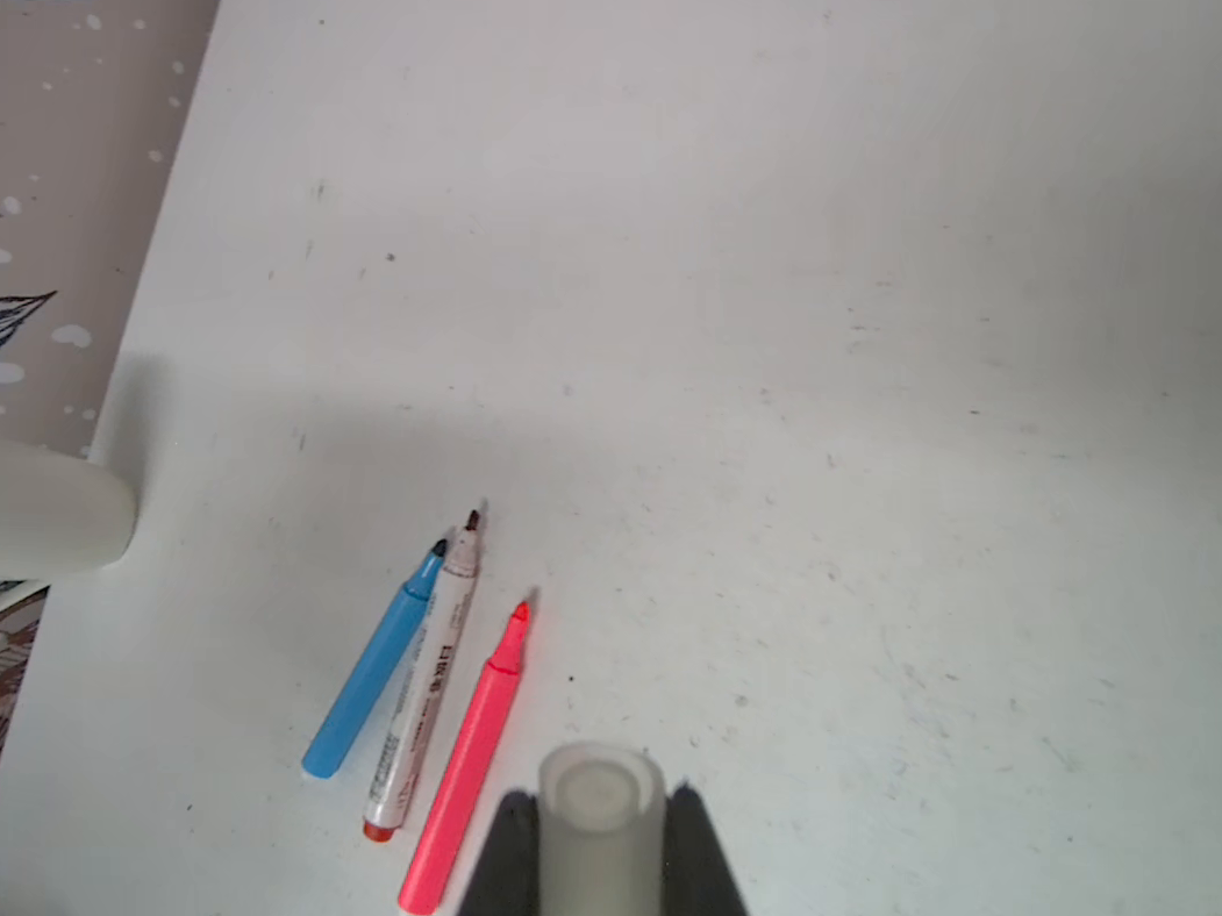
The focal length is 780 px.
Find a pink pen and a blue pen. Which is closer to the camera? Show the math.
Pink pen: at (499, 679), depth ≈ 30.7 cm
Blue pen: at (383, 656), depth ≈ 34.8 cm
Depths: 30.7 < 34.8
Closer to the camera: pink pen
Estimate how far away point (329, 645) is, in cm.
38.9
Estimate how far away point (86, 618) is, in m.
0.551
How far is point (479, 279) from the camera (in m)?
0.386
